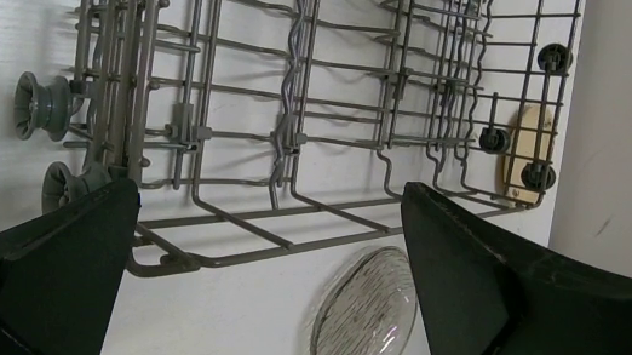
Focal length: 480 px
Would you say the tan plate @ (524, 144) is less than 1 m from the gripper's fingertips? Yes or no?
yes
